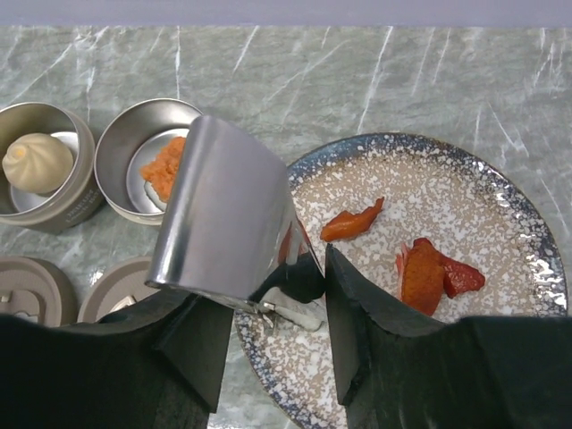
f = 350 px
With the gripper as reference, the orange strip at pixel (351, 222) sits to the right.
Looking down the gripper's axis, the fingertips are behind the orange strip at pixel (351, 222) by 10.8 cm.
